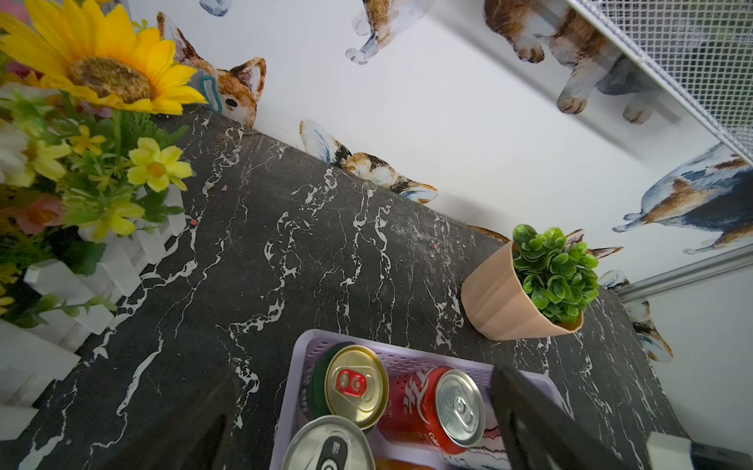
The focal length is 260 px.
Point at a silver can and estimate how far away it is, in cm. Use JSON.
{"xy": [328, 446], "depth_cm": 16.1}
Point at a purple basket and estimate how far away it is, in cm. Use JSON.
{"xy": [404, 361], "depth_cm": 27.2}
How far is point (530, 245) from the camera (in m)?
0.362
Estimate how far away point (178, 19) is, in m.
0.356
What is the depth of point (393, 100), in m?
0.410
